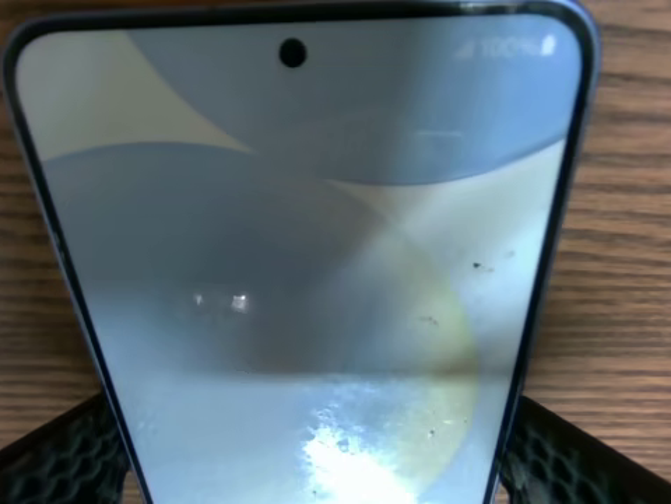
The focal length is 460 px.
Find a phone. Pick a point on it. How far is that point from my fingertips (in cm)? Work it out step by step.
Where the fingertips would meet: at (312, 413), depth ≈ 9.5 cm
Phone: at (302, 160), depth ≈ 5.8 cm
Ahead = object depth - fingertip depth = 5.8 - 9.5 = -3.7 cm
Right of the fingertips ≈ -0.1 cm
Down from the fingertips ≈ -4.5 cm
Total distance = sqrt(ahead^2 + right^2 + down^2) = sqrt((-3.7)^2 + (-0.1)^2 + (-4.5)^2) = 5.8 cm
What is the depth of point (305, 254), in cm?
6.5
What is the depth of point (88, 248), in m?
0.065
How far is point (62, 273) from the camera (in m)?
0.083
